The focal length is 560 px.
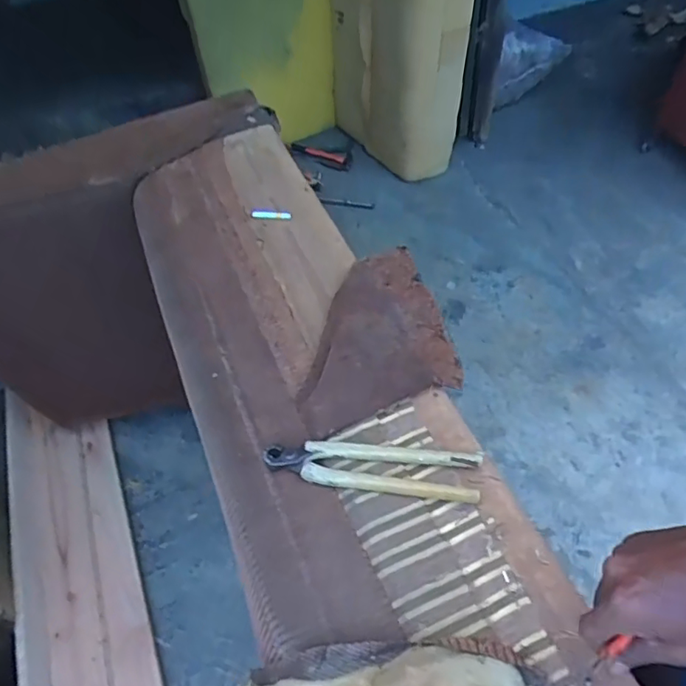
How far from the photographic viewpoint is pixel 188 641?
1214 millimetres

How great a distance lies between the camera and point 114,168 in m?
0.931

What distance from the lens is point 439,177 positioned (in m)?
2.026

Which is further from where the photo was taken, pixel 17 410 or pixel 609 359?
pixel 609 359

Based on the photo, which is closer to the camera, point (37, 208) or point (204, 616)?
point (37, 208)

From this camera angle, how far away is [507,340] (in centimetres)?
161.6

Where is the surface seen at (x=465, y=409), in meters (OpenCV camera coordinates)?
(0.322, 0.176, 1.479)

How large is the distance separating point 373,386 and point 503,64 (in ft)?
5.950

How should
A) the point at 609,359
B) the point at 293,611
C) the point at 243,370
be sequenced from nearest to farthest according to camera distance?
the point at 293,611 → the point at 243,370 → the point at 609,359

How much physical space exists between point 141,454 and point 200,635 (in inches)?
18.37

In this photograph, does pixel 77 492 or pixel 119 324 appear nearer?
pixel 119 324

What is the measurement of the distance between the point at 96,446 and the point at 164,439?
6.54 inches

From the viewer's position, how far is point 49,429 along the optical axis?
139.4 centimetres

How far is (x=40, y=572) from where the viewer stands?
1236mm

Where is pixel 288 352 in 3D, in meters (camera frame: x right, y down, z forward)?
(-0.067, 0.012, 0.689)

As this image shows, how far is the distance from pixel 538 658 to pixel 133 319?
0.872 metres

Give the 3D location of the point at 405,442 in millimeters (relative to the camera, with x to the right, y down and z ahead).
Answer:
(67, 107, 601)

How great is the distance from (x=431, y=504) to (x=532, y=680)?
0.167 m

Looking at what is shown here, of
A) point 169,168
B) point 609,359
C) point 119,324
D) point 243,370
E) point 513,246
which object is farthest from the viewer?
point 513,246

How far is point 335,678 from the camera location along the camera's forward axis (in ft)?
1.526

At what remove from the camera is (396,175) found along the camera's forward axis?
2.024m

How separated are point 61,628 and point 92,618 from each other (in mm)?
60

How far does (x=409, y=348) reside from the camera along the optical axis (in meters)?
0.677
